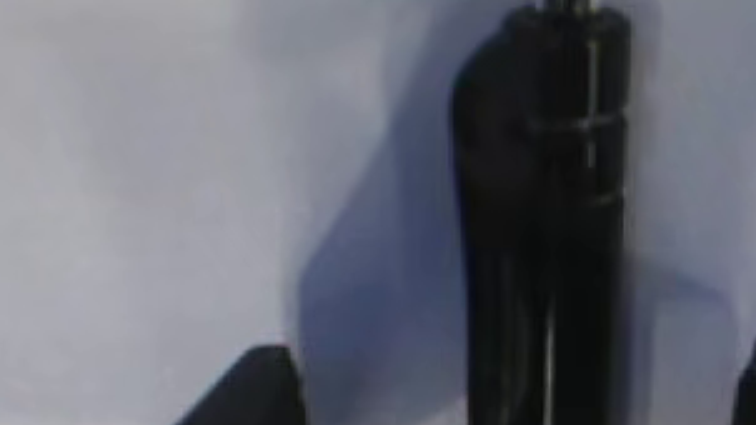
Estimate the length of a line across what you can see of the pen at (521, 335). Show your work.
Actual size ~ 1.5 cm
Edges: (466, 334), (624, 338)
Size in pixels = sqrt((624 - 466)**2 + (338 - 334)**2) = 158 px
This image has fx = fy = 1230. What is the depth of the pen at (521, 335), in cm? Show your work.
Depth = focal length * actual size / size in pixels = 1230 * 1.5 / 158 = 11.7 cm
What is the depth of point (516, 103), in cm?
10.6
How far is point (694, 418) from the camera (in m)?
0.124
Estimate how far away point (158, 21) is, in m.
0.113
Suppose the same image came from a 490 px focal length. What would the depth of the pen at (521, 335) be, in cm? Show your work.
Depth = focal length * actual size / size in pixels = 490 * 1.5 / 158 = 4.7 cm
